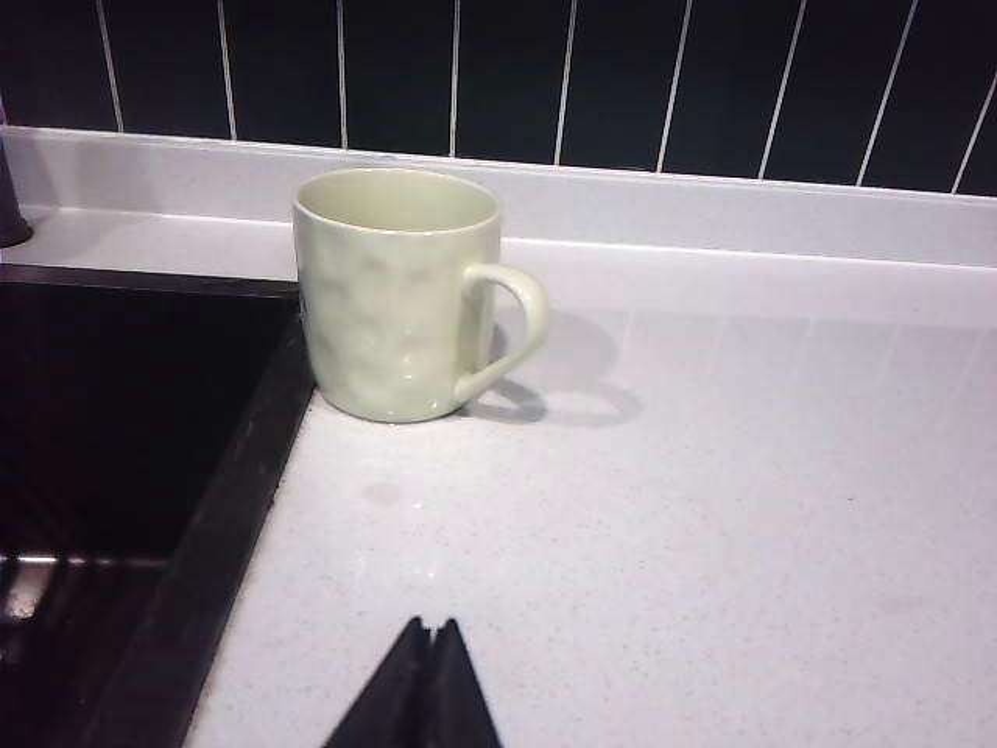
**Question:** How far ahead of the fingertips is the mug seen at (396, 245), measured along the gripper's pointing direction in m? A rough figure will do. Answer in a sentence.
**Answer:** The remaining forward travel before the fingers are even with the mug seen at (396, 245) is 0.19 m.

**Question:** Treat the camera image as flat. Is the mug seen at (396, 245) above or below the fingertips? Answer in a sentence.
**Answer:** The mug seen at (396, 245) appears above the fingertips in the camera image.

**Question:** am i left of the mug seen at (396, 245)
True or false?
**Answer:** false

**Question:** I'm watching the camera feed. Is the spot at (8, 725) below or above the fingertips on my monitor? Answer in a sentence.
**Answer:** In the photo, the spot at (8, 725) is below the fingertips.

